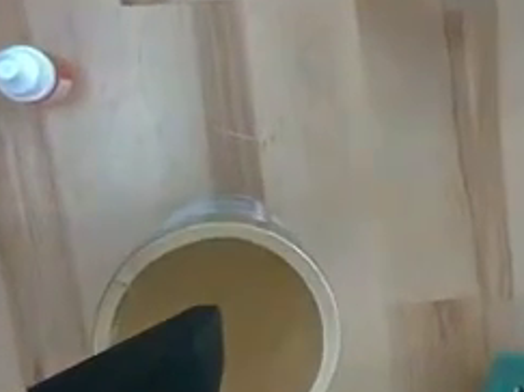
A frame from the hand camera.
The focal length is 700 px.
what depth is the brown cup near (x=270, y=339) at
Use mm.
The camera is 176 mm from the brown cup near (x=270, y=339).
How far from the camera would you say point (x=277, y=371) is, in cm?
Point (x=277, y=371) sits about 17.5 cm away.
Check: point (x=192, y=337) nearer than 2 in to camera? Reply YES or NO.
NO.
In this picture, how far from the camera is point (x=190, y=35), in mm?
About 277 mm from the camera.
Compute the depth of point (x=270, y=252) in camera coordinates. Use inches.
Maybe 6.8 in.
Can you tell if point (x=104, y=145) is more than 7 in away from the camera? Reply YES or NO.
YES.
